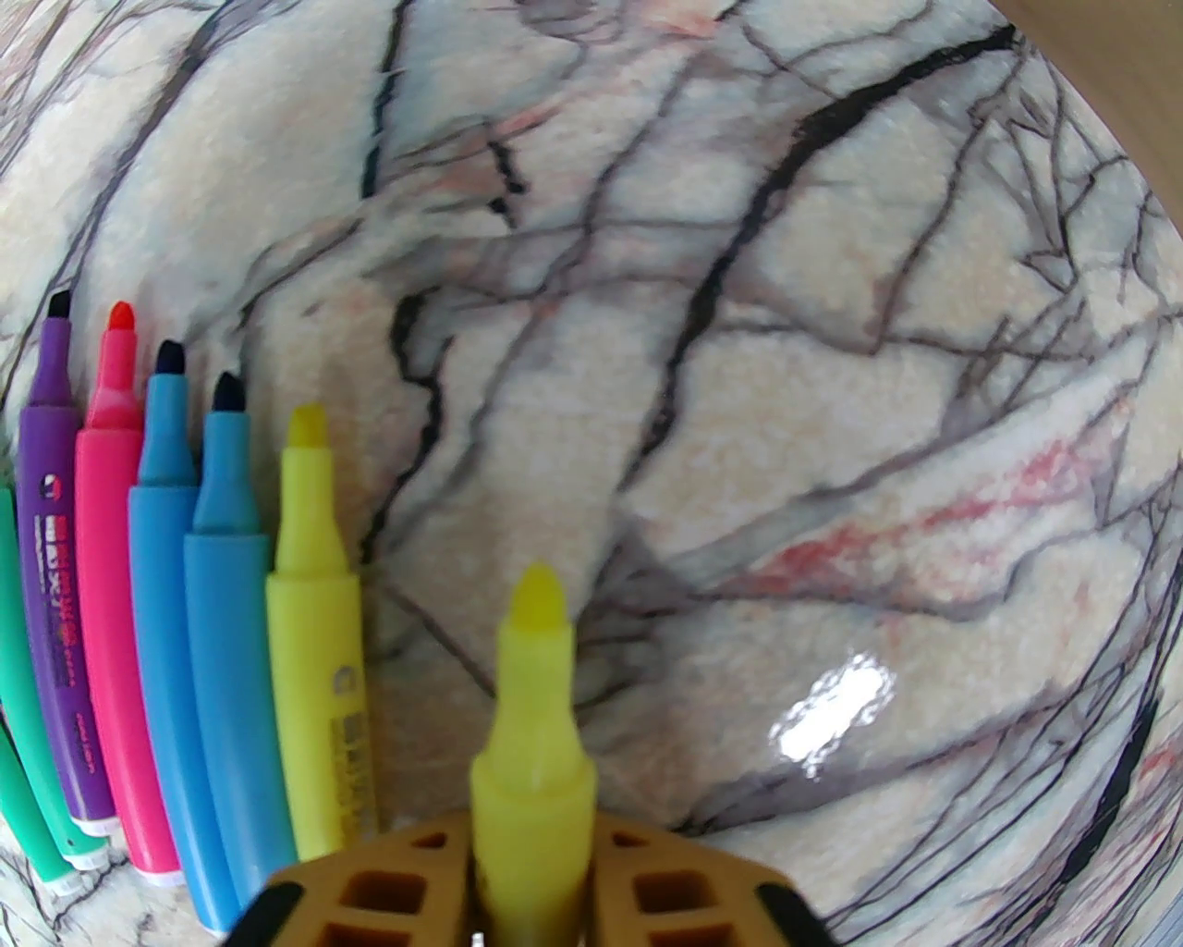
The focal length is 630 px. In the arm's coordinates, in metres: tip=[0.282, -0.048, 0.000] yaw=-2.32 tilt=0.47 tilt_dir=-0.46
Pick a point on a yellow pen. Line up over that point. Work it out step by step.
Yellow pen: pixel (314, 593)
Where the gripper would land: (546, 787)
Offset right in the image ≈ -0.033 m
Offset up in the image ≈ 0.033 m
Image right, in the arm's axes = (cos(yaw), sin(yaw)) = (cos(-2.32), sin(-2.32)) = (-0.681, -0.732)
Image up, in the arm's axes = (-sin(yaw), cos(yaw)) = (0.732, -0.681)
Move = offset right · image right + offset up · image up = -0.033 · (-0.681, -0.732) + 0.033 · (0.732, -0.681) = (0.047, 0.002) m
Goal = tip + move = (0.282, -0.048) + (0.047, 0.002) = (0.329, -0.046) m
Length of the move = √(0.047² + 0.002²) = 0.047 m
Already lined up (within 0.02 m)? 0.047 ≥ 0.02, so no
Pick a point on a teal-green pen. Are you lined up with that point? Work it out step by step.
Teal-green pen: pixel (79, 850)
Where the gripper would land: (546, 787)
Offset right in the image ≈ -0.114 m
Offset up in the image ≈ -0.042 m
Image right, in the arm's axes = (cos(yaw), sin(yaw)) = (cos(-2.32), sin(-2.32)) = (-0.681, -0.732)
Image up, in the arm's axes = (-sin(yaw), cos(yaw)) = (0.732, -0.681)
Move = offset right · image right + offset up · image up = -0.114 · (-0.681, -0.732) + (-0.042) · (0.732, -0.681) = (0.047, 0.112) m
Goal = tip + move = (0.282, -0.048) + (0.047, 0.112) = (0.329, 0.064) m
Length of the move = √(0.047² + 0.112²) = 0.121 m
Lined up (within 0.02 m)? 0.121 ≥ 0.02, so no
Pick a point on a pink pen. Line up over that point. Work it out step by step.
Pink pen: pixel (104, 468)
Where the gripper would land: (546, 787)
Offset right in the image ≈ -0.079 m
Offset up in the image ≈ 0.051 m
Image right, in the arm's axes = (cos(yaw), sin(yaw)) = (cos(-2.32), sin(-2.32)) = (-0.681, -0.732)
Image up, in the arm's axes = (-sin(yaw), cos(yaw)) = (0.732, -0.681)
Move = offset right · image right + offset up · image up = -0.079 · (-0.681, -0.732) + 0.051 · (0.732, -0.681) = (0.091, 0.023) m
Goal = tip + move = (0.282, -0.048) + (0.091, 0.023) = (0.373, -0.025) m
Length of the move = √(0.091² + 0.023²) = 0.094 m
Already lined up (within 0.02 m)? 0.094 ≥ 0.02, so no
